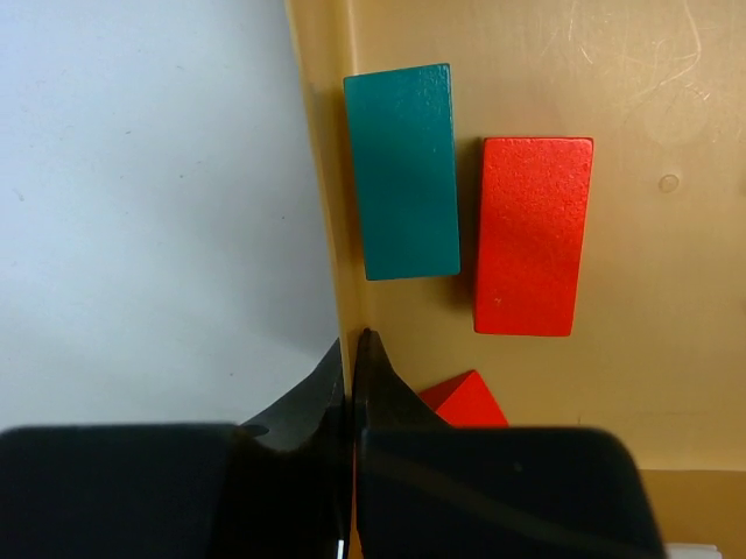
[request] Suppose the teal block at pixel <400, 113> and the red block at pixel <534, 177> switched positions. On which side of the teal block at pixel <400, 113> would the red block at pixel <534, 177> then be, right or left?
[reply] left
[request] If the red block at pixel <534, 177> and the teal block at pixel <400, 113> traded places in a tray, with the red block at pixel <534, 177> moving to where the teal block at pixel <400, 113> is, which way in the image would the red block at pixel <534, 177> move, right or left?
[reply] left
